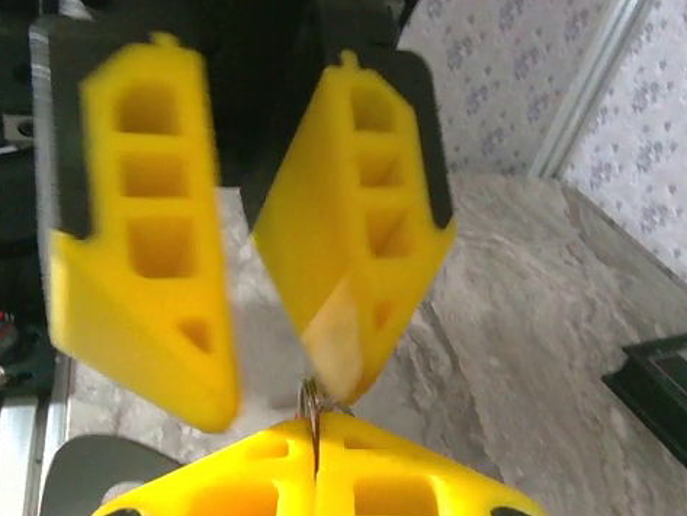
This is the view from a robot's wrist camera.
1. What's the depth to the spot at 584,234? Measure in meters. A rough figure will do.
0.79 m.
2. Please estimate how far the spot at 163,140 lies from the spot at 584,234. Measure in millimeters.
791 mm.
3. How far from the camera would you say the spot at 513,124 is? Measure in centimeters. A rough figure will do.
91 cm.
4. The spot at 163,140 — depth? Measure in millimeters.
89 mm.
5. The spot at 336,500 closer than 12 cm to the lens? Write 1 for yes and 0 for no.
1
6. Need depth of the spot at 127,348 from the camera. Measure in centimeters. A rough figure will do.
9 cm.
